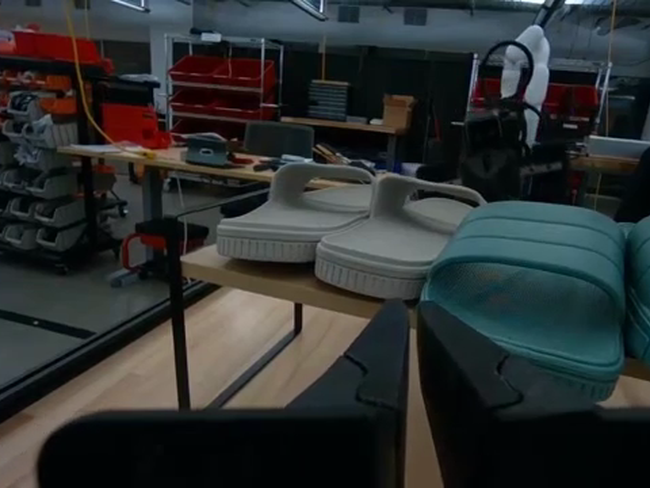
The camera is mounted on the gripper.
To grasp the teal slides at x=547, y=283, the jaws have to slide right.
The forward distance from the fingertips along the gripper's pointing direction to the teal slides at x=547, y=283 is 10.4 cm.
